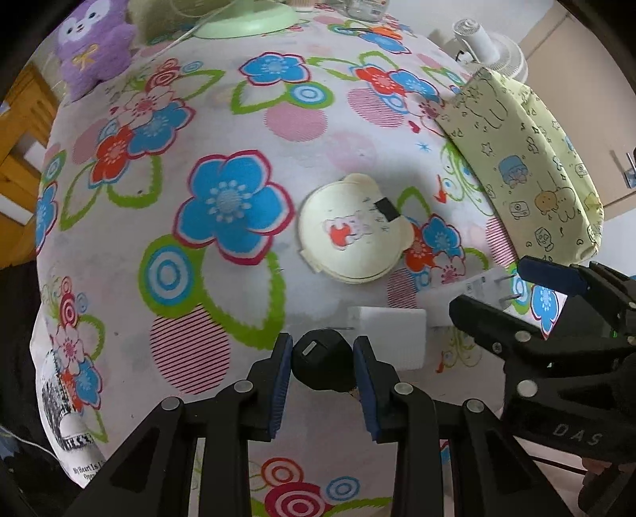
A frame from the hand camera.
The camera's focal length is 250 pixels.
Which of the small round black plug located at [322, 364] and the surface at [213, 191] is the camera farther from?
The surface at [213, 191]

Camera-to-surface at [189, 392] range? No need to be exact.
13 centimetres

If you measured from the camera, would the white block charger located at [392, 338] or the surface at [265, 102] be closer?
The white block charger located at [392, 338]

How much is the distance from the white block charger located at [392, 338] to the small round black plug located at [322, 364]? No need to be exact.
5 centimetres

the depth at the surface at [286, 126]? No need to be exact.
18 centimetres

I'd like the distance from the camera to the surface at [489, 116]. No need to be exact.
15 centimetres

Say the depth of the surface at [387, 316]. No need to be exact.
14 centimetres

